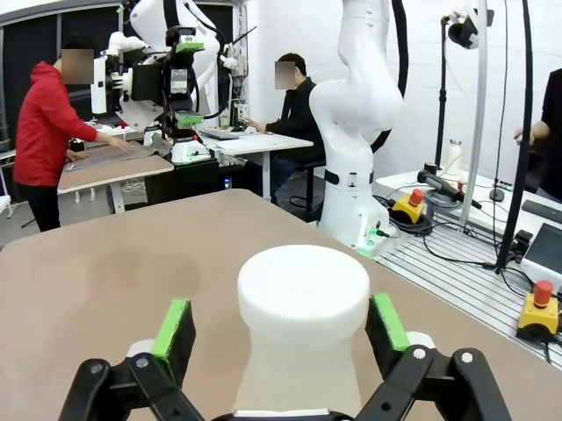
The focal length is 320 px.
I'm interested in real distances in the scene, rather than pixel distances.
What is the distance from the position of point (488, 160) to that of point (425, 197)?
5.277 feet

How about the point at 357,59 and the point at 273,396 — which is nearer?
the point at 273,396

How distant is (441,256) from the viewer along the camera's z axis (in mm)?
718

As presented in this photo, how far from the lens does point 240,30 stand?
412.0cm

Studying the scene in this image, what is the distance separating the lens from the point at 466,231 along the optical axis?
83.2 cm

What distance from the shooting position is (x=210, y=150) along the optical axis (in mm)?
1760

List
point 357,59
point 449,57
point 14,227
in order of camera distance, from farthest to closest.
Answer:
point 14,227 → point 449,57 → point 357,59

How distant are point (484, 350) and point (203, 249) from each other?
41.6 cm

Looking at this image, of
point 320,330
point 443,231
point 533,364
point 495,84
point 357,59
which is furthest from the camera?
point 495,84

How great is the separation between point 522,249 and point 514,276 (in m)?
0.127

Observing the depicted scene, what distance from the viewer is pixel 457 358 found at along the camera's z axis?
0.088 metres

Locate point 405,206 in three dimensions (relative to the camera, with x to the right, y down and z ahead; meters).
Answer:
(0.358, -0.026, 0.861)

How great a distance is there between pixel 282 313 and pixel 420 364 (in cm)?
4.9

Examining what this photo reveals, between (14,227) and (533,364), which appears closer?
(533,364)

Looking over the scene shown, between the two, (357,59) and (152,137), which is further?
(152,137)

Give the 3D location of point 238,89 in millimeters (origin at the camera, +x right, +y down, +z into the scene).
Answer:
(-620, -1890, 4502)

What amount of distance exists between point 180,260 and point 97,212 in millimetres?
3095

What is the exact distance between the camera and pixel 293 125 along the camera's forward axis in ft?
7.495

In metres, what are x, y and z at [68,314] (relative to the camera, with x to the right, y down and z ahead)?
(-0.265, 0.125, 0.326)

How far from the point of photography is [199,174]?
1758 millimetres

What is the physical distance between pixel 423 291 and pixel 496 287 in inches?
14.29

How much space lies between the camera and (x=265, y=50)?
154.49 inches

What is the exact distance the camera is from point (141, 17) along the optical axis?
429mm
